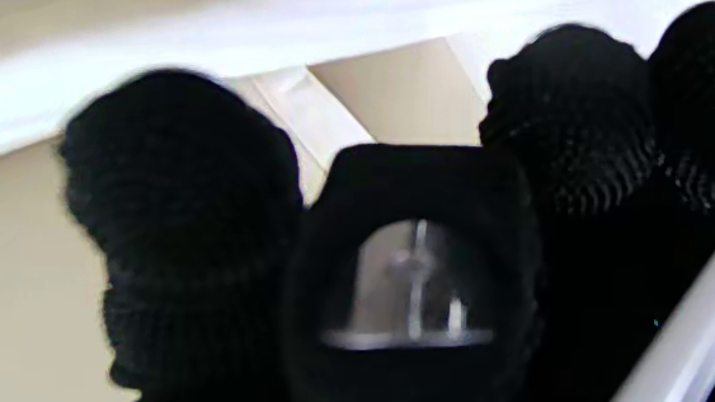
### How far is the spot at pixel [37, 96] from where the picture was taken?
About 15.7 inches.

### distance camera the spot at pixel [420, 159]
About 2.7 inches.

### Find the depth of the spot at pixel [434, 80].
About 17.7 inches.

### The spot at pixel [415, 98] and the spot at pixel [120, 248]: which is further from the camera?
The spot at pixel [415, 98].

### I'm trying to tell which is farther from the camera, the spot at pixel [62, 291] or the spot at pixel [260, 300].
The spot at pixel [62, 291].

